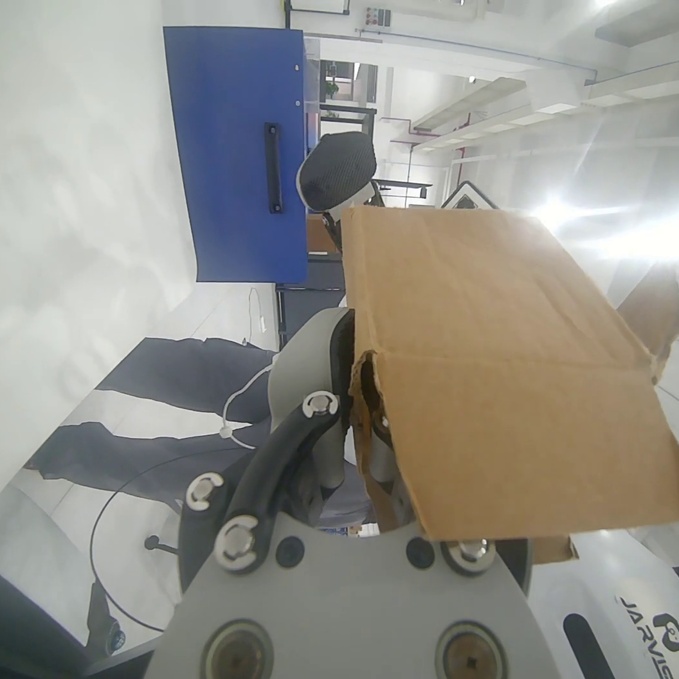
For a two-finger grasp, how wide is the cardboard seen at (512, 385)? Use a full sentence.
A grasp on the cardboard seen at (512, 385) requires a jaw opening of about 3.3 in.
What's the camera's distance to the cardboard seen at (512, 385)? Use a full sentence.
The range from the camera to the cardboard seen at (512, 385) is 3.0 in.
